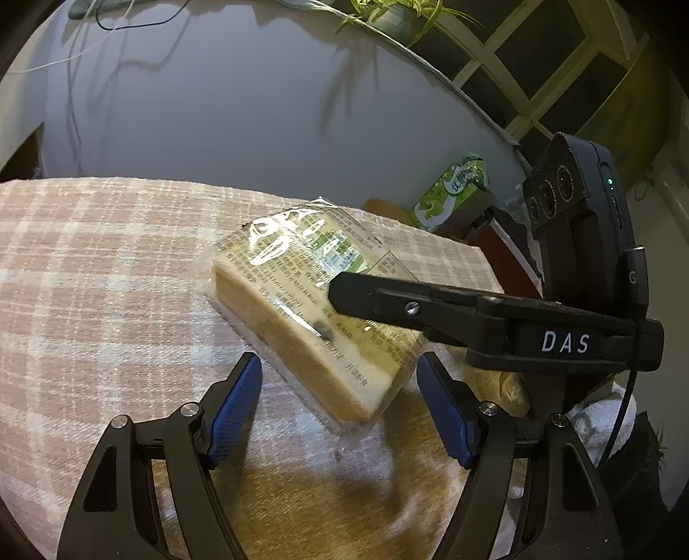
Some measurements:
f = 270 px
Are the camera and pixel x=464, y=420 separated by more than 4.3 inches? (Y/N)
N
Are the camera and the wrapped cake block seen at x=310, y=319 separated by more than 8.8 inches? (Y/N)
N
Are the camera and pixel x=120, y=365 separated by more than 2 inches? (Y/N)
Y
Are the camera and pixel x=338, y=215 separated by more than 4.3 inches? (Y/N)
Y
Are the camera and pixel x=187, y=90 separated by more than 30 inches? (Y/N)
N
Are the camera and the green carton seen at x=452, y=190 separated by more than 60 inches? (Y/N)
N
What distance is there between the green carton seen at x=452, y=190 and the wrapped cake block seen at x=310, y=319? (in inches)
29.7
Let me know whether pixel x=274, y=128 is farther from the camera than 8 inches. (Y/N)
Y
